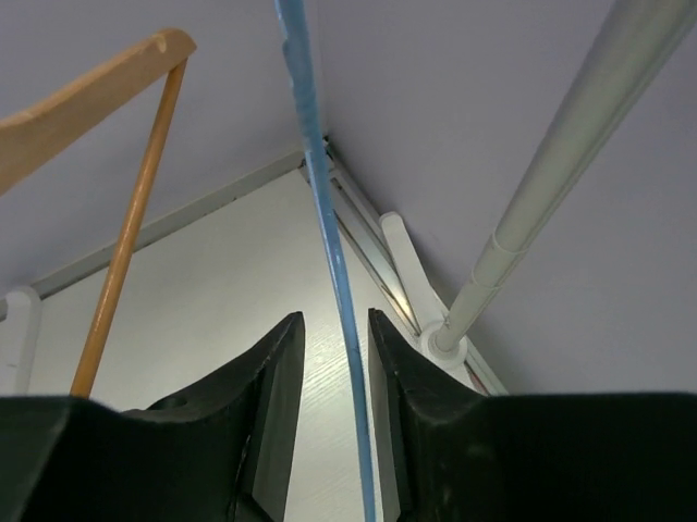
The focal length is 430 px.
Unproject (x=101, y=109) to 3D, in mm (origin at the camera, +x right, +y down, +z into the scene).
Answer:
(-125, -78, 214)

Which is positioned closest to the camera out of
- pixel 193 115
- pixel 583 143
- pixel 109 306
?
pixel 583 143

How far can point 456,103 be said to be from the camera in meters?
0.34

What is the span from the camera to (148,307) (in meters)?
0.55

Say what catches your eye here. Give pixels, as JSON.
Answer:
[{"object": "thin light-blue hanger", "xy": [316, 141]}]

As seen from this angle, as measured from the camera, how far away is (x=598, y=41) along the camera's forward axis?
0.407 feet

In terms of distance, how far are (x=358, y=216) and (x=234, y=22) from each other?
28.1 cm

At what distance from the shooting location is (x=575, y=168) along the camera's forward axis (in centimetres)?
16.2

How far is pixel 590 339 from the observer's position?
0.33 meters

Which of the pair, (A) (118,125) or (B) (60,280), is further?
(B) (60,280)

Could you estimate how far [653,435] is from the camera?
3.2cm

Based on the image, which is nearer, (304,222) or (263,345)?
(263,345)

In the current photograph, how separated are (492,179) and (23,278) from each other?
0.58m

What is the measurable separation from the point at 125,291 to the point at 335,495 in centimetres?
36.1

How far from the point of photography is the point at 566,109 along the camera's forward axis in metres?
0.15

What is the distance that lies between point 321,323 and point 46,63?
0.38 m

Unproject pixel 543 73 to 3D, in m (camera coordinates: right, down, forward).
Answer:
(0.112, -0.111, 0.247)

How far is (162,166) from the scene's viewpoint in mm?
532
